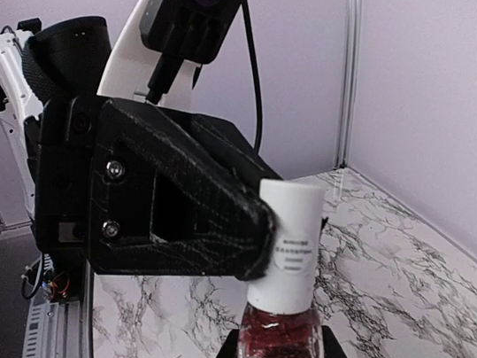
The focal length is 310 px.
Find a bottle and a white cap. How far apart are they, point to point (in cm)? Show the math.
Bottle: pixel (280, 340), depth ≈ 6.6 cm
White cap: pixel (284, 291), depth ≈ 6.8 cm
Difference in the image plane ≈ 1.2 cm
Depth difference = 6.8 - 6.6 = 0.2 cm
Distance = √(difference in the image plane² + depth difference²) = √(1.2² + 0.2²) = 1.2 cm
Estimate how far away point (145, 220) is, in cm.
10.3
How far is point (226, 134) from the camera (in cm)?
11.3
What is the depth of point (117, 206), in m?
0.097
